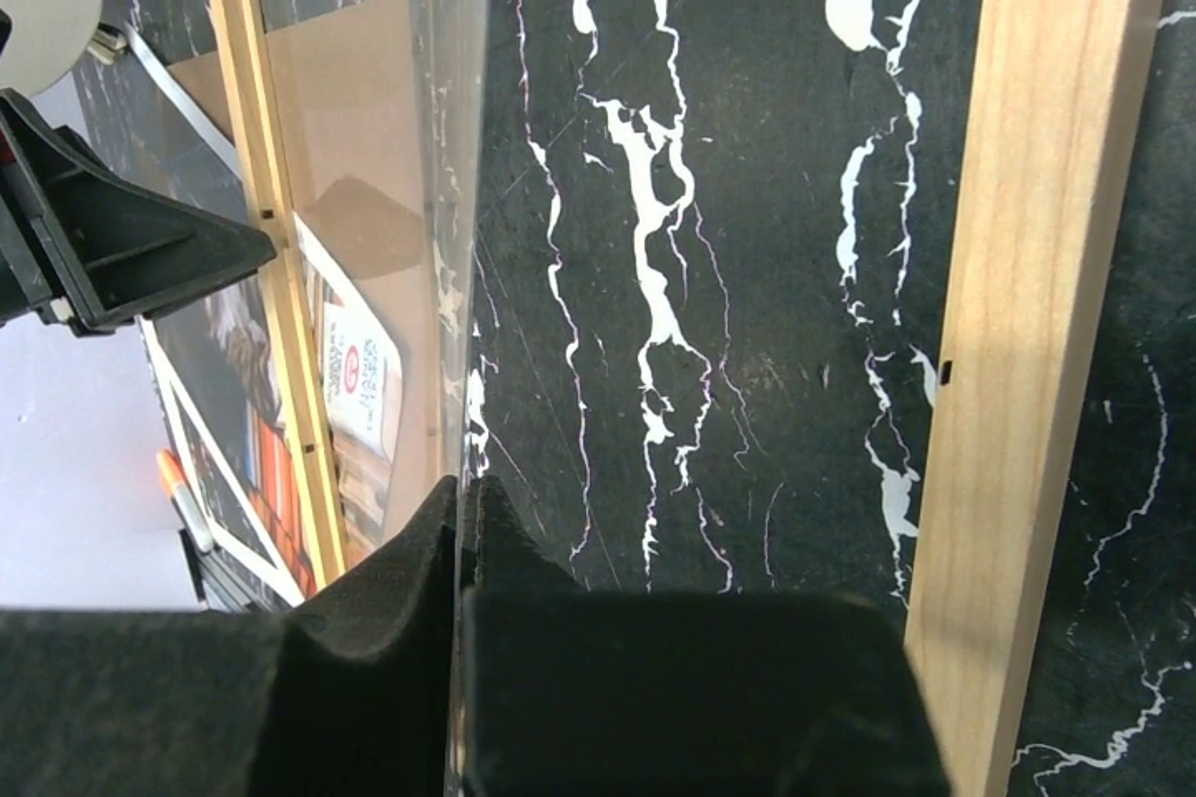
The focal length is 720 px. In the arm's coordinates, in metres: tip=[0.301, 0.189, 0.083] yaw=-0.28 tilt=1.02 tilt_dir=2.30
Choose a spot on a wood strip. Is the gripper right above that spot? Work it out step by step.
Wood strip: pixel (1062, 50)
Where the gripper would land: (686, 411)
Offset right in the picture ≈ 0.065 m
Offset up in the picture ≈ 0.081 m
Picture right, in the arm's axes = (cos(yaw), sin(yaw)) = (cos(-0.28), sin(-0.28)) = (0.961, -0.276)
Picture up, in the arm's axes = (-sin(yaw), cos(yaw)) = (0.276, 0.961)
Move = offset right × picture right + offset up × picture up = 0.065 × (0.961, -0.276) + 0.081 × (0.276, 0.961) = (0.085, 0.060) m
Goal = tip + move = (0.301, 0.189) + (0.085, 0.060) = (0.386, 0.249) m
Length of the move = √(0.085² + 0.060²) = 0.104 m
Lined up (within 0.02 m)? 0.104 ≥ 0.02, so no
